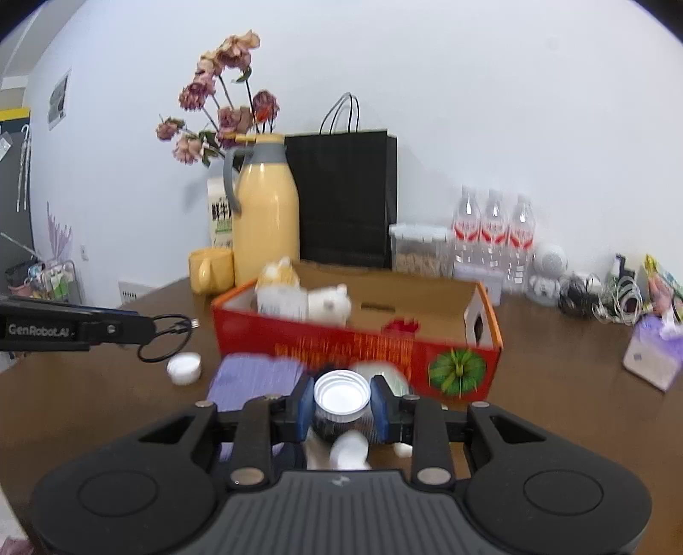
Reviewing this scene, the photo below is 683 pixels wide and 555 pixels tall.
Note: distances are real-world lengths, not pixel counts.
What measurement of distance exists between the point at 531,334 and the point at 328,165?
523mm

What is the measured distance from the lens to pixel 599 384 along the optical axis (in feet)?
1.048

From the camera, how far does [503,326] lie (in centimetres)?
49.6

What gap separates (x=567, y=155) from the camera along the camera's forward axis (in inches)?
20.78

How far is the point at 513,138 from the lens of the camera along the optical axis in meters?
0.566

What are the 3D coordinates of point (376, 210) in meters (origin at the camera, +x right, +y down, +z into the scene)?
(0.069, -0.200, 0.625)

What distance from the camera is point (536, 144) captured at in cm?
55.0

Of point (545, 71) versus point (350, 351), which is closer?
point (350, 351)

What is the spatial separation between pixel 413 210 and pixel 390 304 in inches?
11.66

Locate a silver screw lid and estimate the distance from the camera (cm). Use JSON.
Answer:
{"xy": [341, 392], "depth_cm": 14.3}

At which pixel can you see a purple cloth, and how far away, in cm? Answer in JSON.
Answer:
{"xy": [255, 377], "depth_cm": 28.3}

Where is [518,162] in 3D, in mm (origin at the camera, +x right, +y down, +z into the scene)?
(398, -331, 582)

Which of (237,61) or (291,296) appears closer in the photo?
(291,296)

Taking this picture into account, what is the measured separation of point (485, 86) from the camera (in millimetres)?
540

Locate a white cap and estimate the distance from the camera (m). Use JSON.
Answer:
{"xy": [184, 368], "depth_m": 0.331}

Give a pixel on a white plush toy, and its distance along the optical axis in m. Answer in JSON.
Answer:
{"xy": [328, 303], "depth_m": 0.423}

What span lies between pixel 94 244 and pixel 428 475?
5.833 feet

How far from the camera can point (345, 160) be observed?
61.8 cm

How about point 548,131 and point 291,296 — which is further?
point 548,131

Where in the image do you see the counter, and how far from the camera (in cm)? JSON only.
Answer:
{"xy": [555, 384], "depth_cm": 33.1}

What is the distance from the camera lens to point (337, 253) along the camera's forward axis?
2.266 ft

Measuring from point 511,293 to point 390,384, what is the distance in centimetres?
53.9
